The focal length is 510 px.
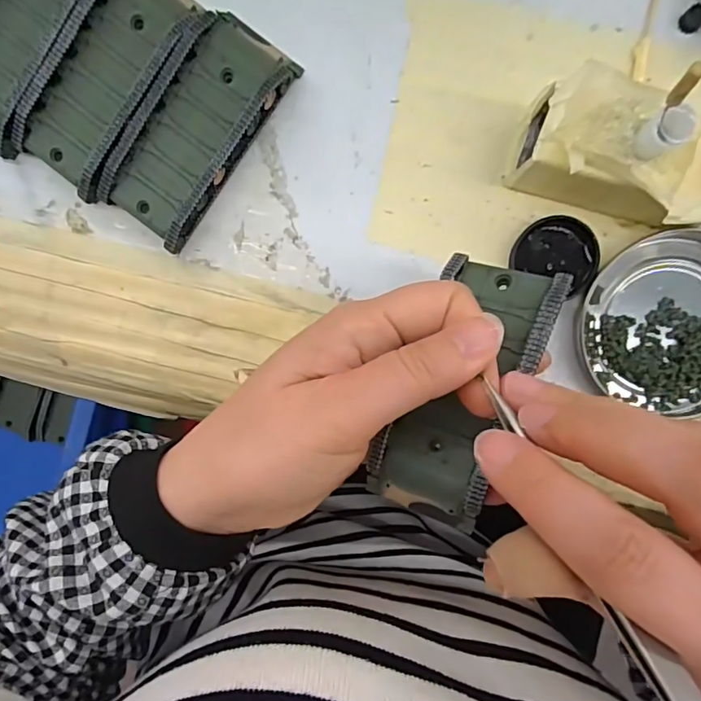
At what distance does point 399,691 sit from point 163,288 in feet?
0.639

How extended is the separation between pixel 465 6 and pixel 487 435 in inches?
7.71

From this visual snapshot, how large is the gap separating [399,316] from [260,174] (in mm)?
112

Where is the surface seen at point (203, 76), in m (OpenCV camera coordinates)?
(-0.065, -0.116, 0.231)

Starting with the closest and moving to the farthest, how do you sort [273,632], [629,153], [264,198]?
[273,632]
[629,153]
[264,198]

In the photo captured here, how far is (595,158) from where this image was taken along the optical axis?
0.708 ft

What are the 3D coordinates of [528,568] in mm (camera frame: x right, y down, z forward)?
(45, 58, 132)

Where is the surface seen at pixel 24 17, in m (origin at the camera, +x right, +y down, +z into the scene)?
(-0.145, -0.144, 0.229)

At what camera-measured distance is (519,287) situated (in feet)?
0.661

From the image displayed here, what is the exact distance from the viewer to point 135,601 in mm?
175

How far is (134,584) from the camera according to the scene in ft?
0.575

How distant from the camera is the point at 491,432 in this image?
0.151m

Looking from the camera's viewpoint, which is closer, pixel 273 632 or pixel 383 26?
pixel 273 632

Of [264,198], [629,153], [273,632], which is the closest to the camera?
[273,632]

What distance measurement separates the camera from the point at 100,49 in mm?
229

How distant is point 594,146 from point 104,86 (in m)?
0.204

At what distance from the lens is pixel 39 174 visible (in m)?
0.240

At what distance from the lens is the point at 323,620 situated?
0.597ft

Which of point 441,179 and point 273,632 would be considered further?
point 441,179

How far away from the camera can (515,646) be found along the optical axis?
20.1 cm

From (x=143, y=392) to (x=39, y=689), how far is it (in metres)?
0.152

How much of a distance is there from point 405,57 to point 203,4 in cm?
9.2
